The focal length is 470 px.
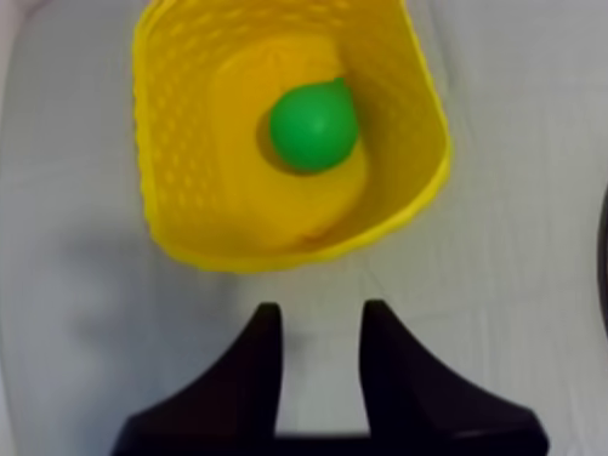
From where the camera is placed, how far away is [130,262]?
1.312 feet

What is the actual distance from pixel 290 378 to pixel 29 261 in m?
0.283

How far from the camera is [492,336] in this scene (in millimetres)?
356

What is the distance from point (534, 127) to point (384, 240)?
0.567ft

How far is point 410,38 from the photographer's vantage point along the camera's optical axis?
0.918 feet

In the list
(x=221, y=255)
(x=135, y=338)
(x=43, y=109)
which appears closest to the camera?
(x=221, y=255)

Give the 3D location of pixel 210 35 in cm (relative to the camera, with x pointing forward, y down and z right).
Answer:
(36.5, -16.1, -7.9)

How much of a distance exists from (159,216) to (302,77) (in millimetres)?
192

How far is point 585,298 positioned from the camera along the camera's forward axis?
34.8 cm

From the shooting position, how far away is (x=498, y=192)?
1.227 ft

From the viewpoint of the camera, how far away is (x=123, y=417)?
14.94 inches

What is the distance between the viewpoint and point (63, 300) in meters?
0.402

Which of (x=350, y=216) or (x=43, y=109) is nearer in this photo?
(x=350, y=216)

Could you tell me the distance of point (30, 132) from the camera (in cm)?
43.6

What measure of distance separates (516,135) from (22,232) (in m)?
0.485

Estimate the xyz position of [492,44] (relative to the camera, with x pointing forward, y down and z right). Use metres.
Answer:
(0.396, -0.175, 0.178)

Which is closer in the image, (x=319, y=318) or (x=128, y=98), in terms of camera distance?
(x=319, y=318)

